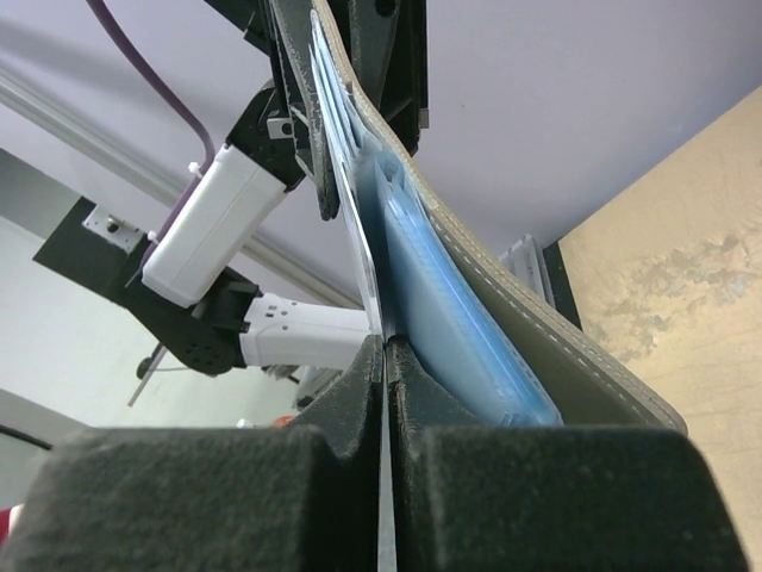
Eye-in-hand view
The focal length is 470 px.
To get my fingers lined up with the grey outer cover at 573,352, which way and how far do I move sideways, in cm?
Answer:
4.2 centimeters to the right
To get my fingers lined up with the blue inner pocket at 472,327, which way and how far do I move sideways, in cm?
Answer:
1.9 centimeters to the right
